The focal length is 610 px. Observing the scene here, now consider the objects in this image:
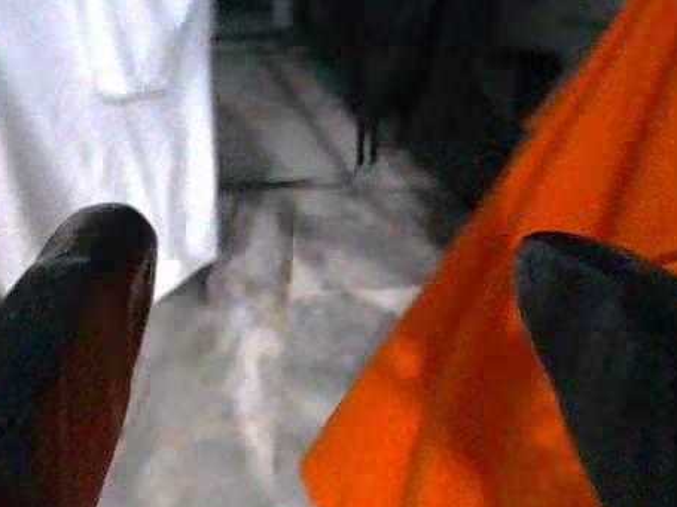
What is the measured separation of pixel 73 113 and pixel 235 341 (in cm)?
48.5

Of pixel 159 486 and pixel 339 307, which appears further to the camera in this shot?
pixel 339 307

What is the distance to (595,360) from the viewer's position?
0.270 feet

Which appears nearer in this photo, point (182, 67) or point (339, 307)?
point (182, 67)

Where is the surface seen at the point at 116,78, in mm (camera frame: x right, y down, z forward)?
(-235, -186, 611)

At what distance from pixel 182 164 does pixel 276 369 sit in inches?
15.55

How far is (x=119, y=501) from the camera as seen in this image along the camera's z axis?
78.5 cm

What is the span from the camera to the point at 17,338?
6.2cm

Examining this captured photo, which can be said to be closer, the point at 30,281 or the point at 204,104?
the point at 30,281

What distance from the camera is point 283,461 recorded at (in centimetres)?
86.5

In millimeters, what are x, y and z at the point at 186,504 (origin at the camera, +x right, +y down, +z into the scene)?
(-201, 330, 800)

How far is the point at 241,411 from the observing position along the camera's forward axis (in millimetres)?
910

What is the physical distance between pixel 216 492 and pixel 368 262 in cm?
53.4

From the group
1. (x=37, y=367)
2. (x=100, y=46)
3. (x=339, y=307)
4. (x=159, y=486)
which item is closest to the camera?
(x=37, y=367)

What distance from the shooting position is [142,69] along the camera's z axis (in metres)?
0.62

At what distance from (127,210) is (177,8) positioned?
591mm

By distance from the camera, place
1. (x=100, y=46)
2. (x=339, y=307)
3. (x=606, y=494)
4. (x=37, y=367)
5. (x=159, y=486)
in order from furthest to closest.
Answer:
(x=339, y=307) → (x=159, y=486) → (x=100, y=46) → (x=606, y=494) → (x=37, y=367)

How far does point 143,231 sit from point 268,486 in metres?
0.82

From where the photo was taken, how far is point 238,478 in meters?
0.84

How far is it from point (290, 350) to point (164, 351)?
0.20 m

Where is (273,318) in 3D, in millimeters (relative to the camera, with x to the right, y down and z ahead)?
(-116, 112, 1051)

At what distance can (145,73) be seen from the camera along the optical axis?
2.047 feet

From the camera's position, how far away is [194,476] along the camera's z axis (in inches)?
32.54
